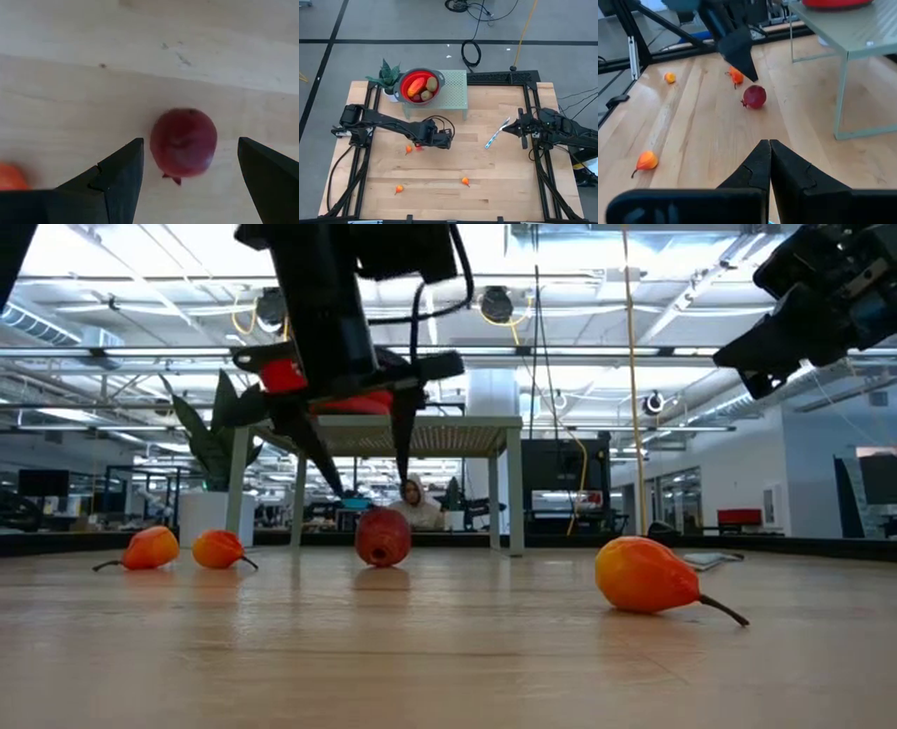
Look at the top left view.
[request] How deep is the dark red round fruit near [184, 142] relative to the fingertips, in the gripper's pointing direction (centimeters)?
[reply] around 2.1 cm
